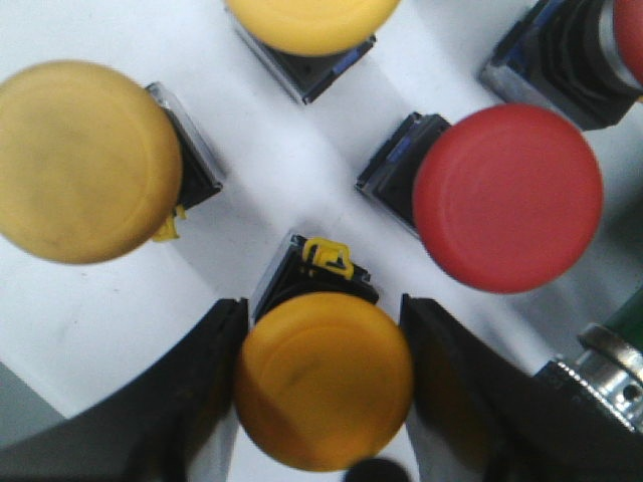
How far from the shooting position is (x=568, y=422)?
6.9 centimetres

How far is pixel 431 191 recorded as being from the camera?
9.9 centimetres

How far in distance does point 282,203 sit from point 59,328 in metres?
0.088

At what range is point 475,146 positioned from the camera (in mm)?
97

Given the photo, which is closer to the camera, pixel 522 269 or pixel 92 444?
pixel 92 444

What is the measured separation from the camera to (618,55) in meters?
0.104

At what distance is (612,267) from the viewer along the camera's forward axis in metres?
0.183

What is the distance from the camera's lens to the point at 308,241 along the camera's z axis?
0.472 feet

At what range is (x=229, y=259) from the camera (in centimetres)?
17.2

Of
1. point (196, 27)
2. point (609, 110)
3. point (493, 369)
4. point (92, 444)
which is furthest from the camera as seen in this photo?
point (196, 27)

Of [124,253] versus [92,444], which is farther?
[124,253]

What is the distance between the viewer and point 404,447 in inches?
7.36

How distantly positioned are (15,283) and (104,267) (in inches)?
1.17

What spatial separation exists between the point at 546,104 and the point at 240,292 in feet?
0.382

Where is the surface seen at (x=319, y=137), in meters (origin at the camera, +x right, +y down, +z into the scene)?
(-0.001, -0.028, 0.170)

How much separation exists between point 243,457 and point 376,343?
10.7cm

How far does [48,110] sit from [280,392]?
69 mm

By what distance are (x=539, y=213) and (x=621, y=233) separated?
107 millimetres

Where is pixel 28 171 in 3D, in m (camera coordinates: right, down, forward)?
(-0.054, -0.009, 0.091)

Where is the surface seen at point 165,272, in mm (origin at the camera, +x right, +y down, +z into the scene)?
(-54, 19, 171)

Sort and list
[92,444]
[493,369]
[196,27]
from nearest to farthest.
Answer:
[92,444] → [493,369] → [196,27]

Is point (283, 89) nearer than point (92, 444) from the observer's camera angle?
No

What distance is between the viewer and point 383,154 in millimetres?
159
